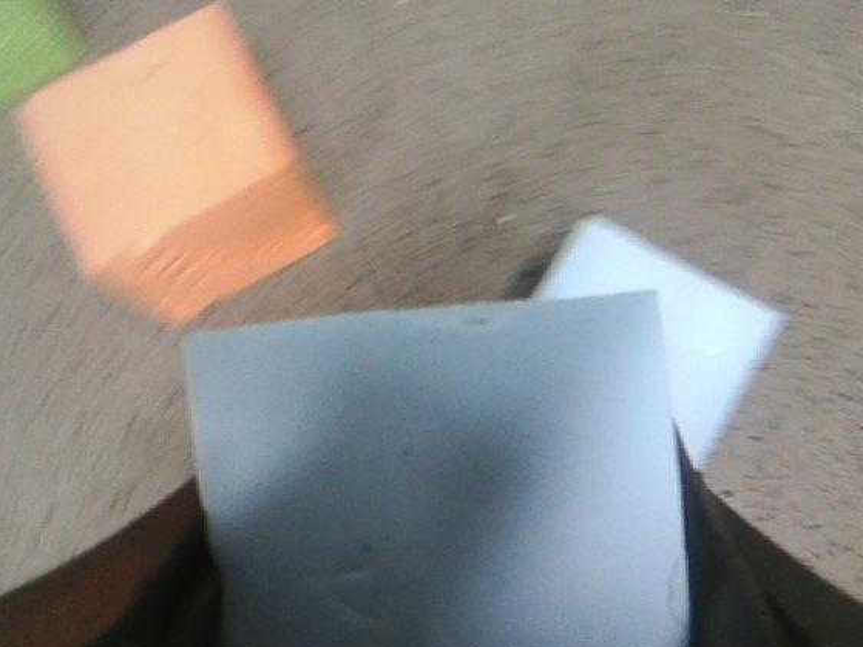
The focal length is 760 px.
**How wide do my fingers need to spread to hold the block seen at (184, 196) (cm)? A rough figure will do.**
Roughly 7 cm

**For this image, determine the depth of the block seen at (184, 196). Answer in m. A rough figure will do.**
Roughly 0.22 m

